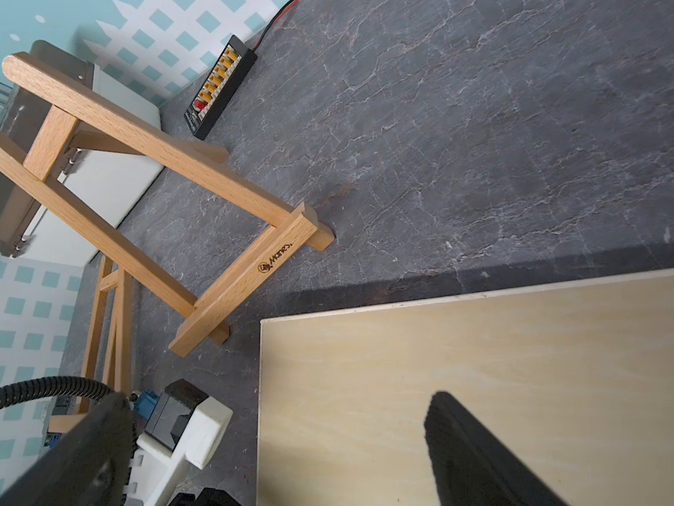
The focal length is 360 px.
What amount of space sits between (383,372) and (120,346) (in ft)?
1.314

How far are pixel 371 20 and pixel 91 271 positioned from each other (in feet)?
2.356

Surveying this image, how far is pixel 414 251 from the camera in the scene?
0.300 metres

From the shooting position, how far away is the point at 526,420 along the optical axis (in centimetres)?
22.5

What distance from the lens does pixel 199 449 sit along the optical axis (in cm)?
22.0

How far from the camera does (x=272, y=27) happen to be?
1.684ft

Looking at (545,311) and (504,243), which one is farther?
(504,243)

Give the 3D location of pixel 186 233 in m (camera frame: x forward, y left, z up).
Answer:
(0.513, 0.231, 0.028)

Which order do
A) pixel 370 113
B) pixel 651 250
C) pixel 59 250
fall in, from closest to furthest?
pixel 651 250 < pixel 370 113 < pixel 59 250

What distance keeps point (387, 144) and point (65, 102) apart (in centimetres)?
26.9

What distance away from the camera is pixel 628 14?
251 mm

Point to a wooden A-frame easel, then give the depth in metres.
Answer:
[155, 196], 0.610 metres

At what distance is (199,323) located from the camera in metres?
0.338

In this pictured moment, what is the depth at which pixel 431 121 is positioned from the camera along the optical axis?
0.318 m

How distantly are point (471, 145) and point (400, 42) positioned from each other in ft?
0.464

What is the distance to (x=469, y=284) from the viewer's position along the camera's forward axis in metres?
0.271

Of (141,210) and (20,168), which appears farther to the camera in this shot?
(141,210)

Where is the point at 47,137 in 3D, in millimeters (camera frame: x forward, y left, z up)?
(241, 227, 83)
